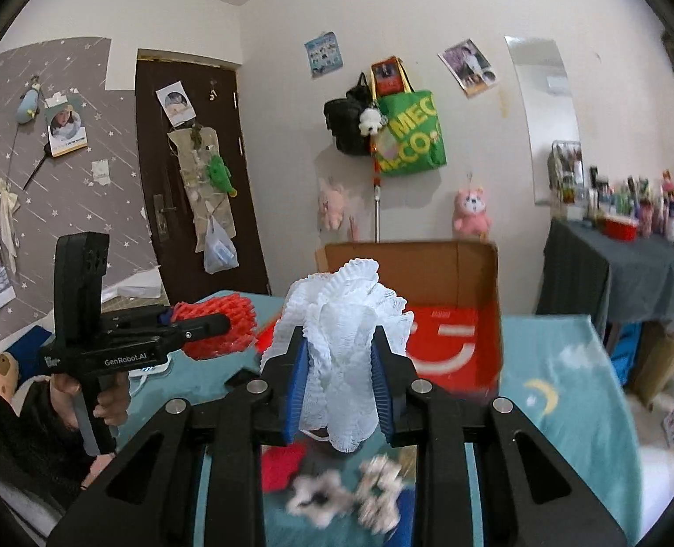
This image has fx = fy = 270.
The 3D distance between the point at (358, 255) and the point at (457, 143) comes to 0.962 metres.
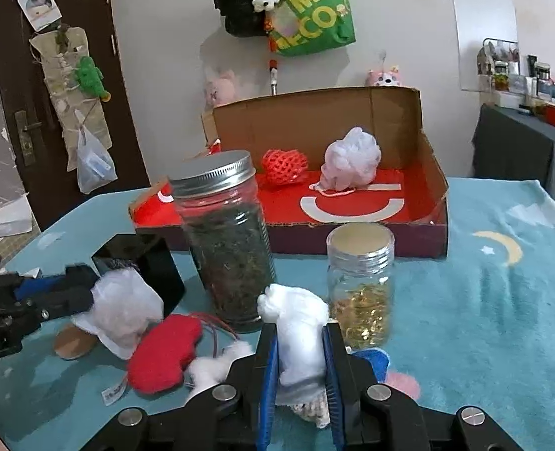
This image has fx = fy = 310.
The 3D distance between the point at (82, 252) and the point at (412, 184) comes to 0.514 metres.
